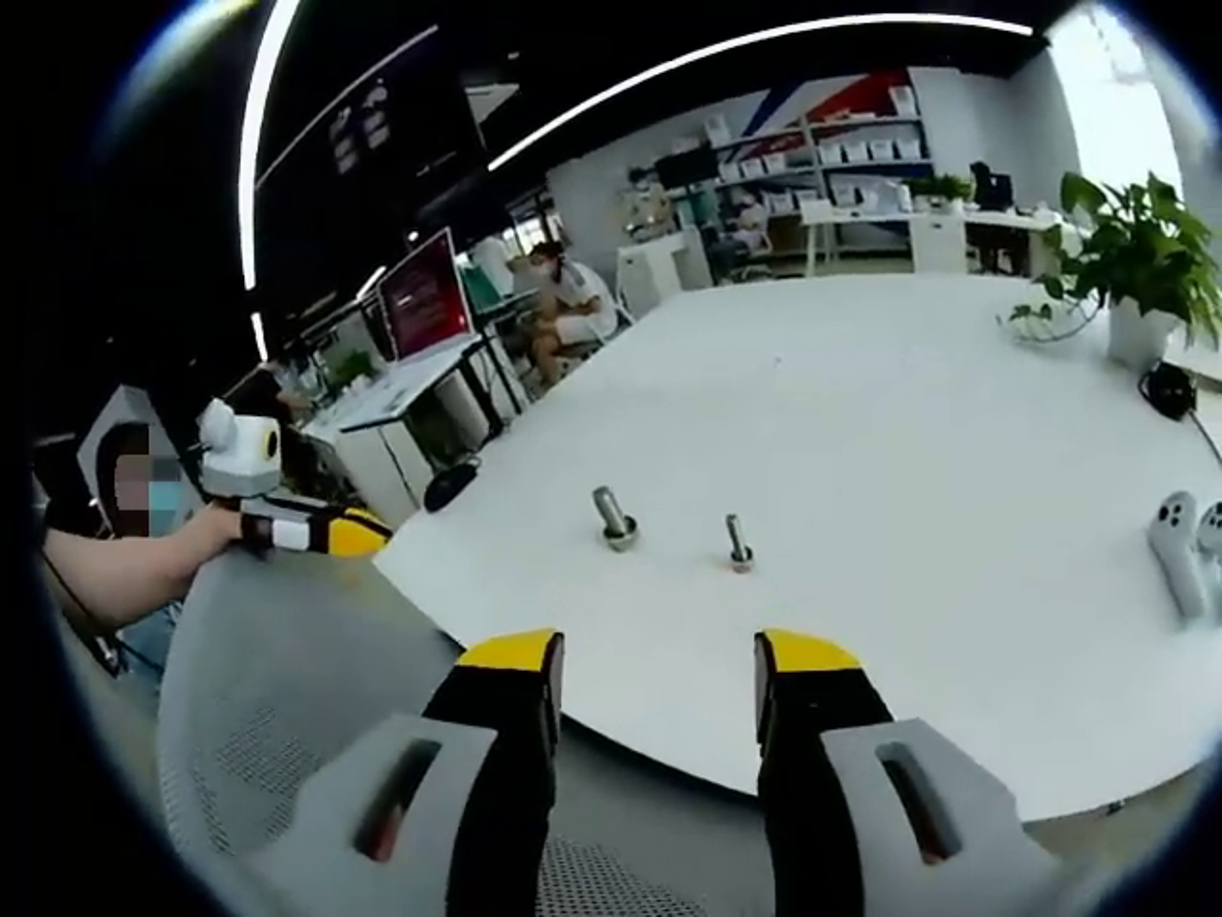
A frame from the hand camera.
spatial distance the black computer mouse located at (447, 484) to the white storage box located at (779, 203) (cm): 651
